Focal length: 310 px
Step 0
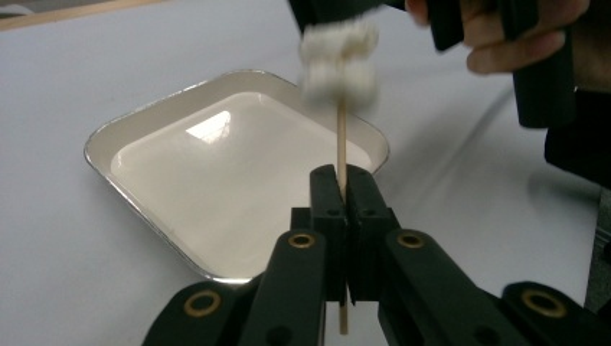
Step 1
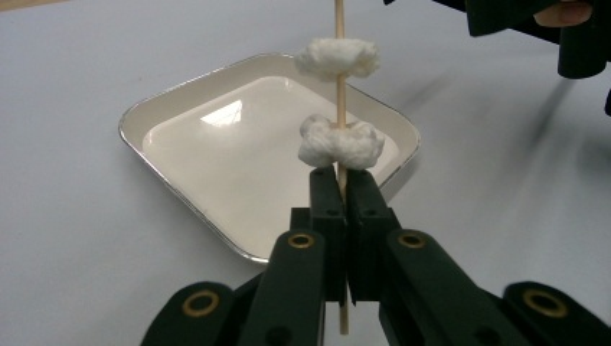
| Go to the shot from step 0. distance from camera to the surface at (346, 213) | 0.090 meters |
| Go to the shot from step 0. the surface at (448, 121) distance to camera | 0.273 meters |
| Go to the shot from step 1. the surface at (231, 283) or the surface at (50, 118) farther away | the surface at (50, 118) |
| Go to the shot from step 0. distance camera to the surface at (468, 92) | 0.313 meters |
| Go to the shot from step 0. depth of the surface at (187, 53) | 0.313 meters |
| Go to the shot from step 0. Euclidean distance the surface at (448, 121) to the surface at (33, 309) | 0.299 meters |
